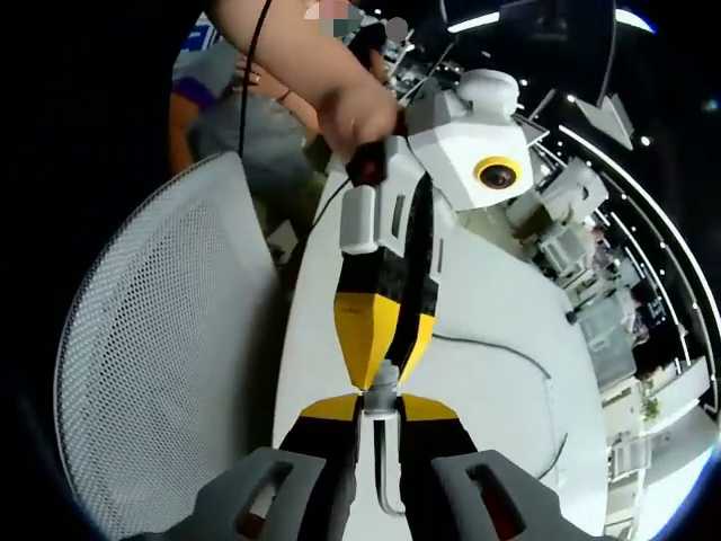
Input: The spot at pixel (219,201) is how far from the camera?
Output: Depth: 0.197m.
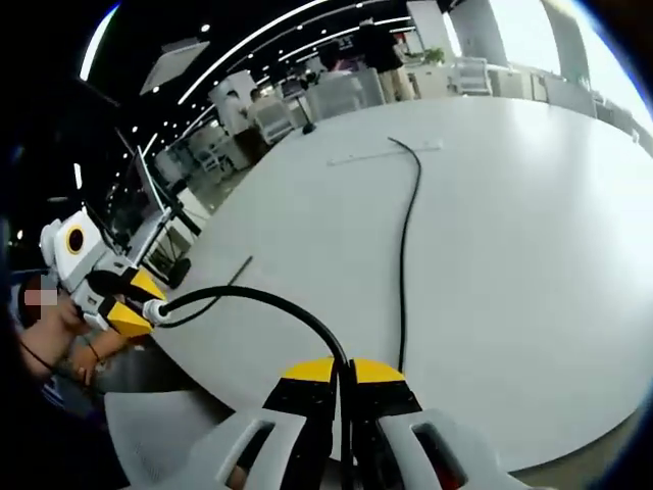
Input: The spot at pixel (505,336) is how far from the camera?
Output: Depth: 0.162m.
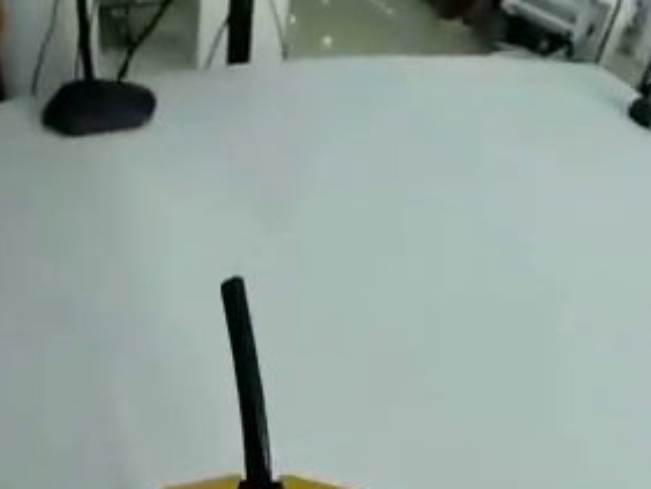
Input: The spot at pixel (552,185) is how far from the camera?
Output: Depth: 0.472m.
